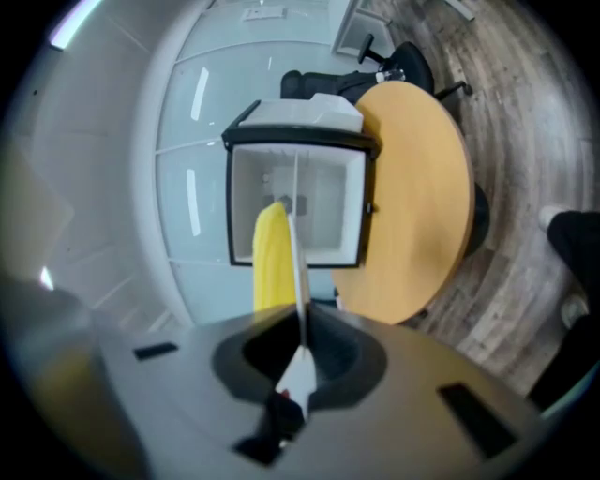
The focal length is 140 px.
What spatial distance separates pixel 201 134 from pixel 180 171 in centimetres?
36.2

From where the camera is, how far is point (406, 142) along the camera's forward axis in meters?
0.26

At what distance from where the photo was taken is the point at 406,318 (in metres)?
0.26

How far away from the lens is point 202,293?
4.339 ft

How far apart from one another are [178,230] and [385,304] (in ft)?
5.33

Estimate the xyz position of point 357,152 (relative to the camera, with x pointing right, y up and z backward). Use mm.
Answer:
(171, 261, -380)

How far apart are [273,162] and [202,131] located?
963 mm

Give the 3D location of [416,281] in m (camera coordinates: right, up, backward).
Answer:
(0.244, -0.095, -0.245)

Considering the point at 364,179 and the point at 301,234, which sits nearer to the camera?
the point at 364,179

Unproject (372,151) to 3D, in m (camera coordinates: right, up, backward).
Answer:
(0.215, 0.262, -0.366)

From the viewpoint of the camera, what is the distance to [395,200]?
32.3 centimetres

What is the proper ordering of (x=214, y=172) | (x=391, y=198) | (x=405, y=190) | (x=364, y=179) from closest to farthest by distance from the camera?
(x=405, y=190) < (x=391, y=198) < (x=364, y=179) < (x=214, y=172)

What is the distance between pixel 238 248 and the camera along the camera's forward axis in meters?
0.45

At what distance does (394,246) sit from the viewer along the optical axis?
1.084 ft

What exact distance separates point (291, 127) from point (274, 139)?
5.8cm

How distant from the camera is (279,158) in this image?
47.0 centimetres

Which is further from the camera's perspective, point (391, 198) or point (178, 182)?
point (178, 182)

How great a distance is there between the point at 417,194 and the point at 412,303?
0.24 meters

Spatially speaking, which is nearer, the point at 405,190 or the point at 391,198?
the point at 405,190

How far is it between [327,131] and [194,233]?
1.34 m

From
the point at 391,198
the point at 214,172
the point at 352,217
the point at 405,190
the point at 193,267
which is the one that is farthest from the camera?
the point at 193,267

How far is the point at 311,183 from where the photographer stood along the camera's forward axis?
592 millimetres

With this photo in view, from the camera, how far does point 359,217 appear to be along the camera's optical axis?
1.417 ft
